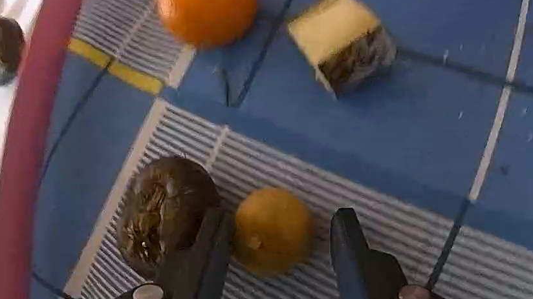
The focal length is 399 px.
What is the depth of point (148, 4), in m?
0.201
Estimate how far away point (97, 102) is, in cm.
18.3
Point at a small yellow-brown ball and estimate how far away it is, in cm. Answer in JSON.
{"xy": [273, 229], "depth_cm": 11.4}
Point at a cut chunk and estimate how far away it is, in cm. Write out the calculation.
Pixel: (343, 41)
Edge pixels: (319, 1), (367, 79)
Size in pixels = √((367 - 319)² + (79 - 1)²) = 92 px
Real size ≈ 3.0 cm
Depth = focal length × real size / size in pixels = 399 × 3.0 / 92 = 13.0 cm
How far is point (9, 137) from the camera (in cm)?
16.9
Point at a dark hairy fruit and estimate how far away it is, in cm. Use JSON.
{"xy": [166, 212], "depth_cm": 11.8}
